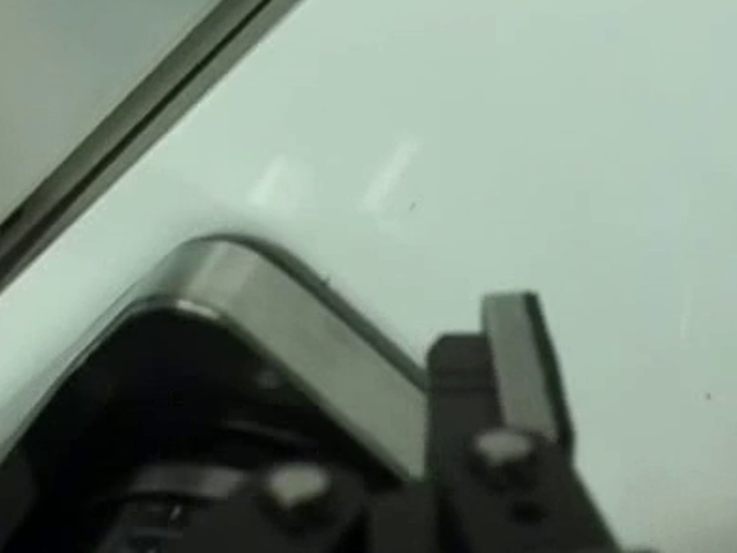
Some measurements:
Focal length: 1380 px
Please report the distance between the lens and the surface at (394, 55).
Looks like 16.2 inches.
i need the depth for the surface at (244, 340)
That's 16.6 inches.
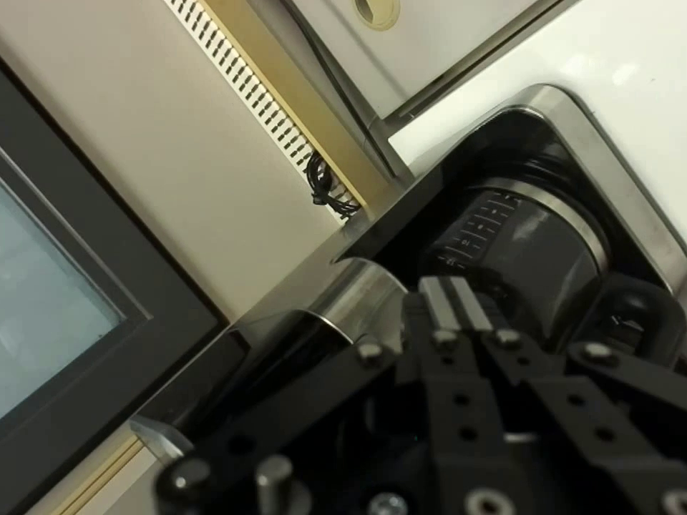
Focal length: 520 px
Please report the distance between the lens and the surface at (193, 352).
Looks like 23.4 inches.
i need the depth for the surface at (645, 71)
That's 13.5 inches.
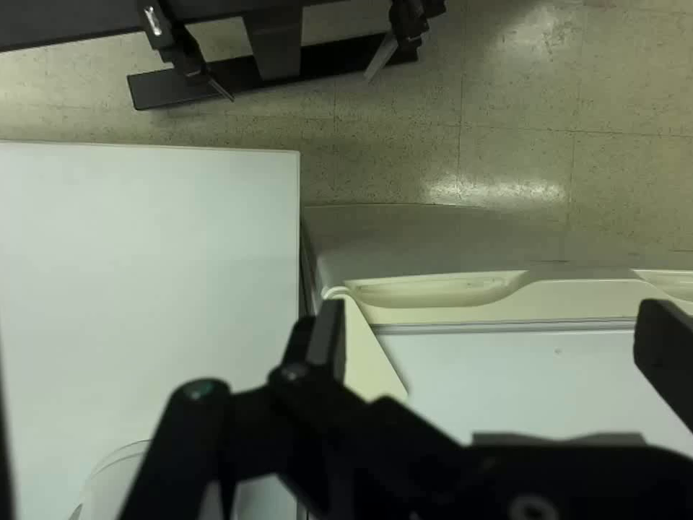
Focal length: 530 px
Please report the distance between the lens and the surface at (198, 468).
Looks like 3.5 inches.
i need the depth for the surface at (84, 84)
That's 44.7 inches.
